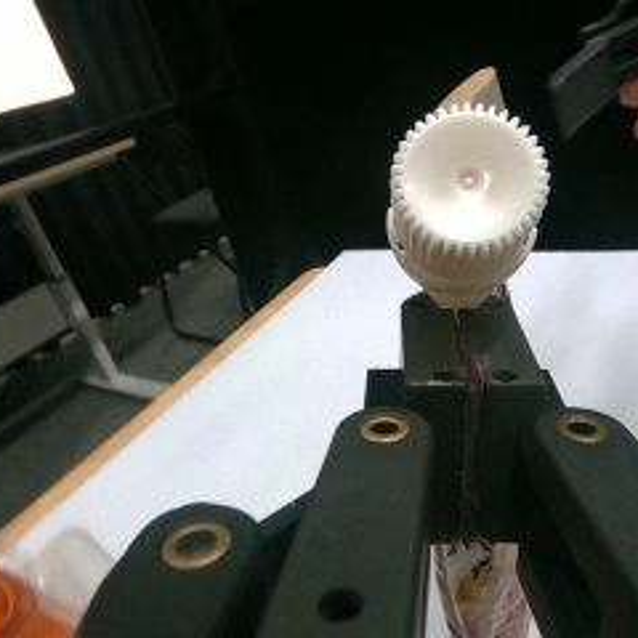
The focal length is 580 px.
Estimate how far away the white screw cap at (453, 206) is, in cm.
8.5
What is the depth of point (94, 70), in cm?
218.8
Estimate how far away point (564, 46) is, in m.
1.14
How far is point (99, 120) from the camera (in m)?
2.23
